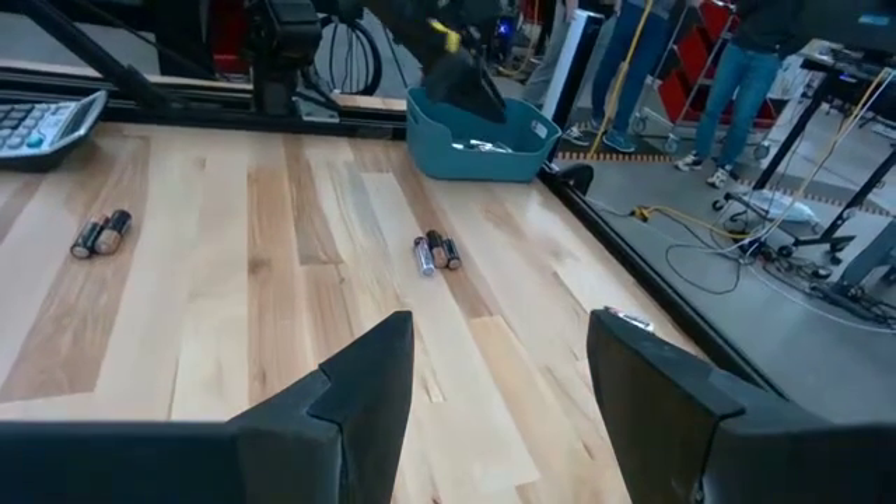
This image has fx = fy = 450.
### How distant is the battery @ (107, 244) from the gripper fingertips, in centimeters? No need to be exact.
39 cm

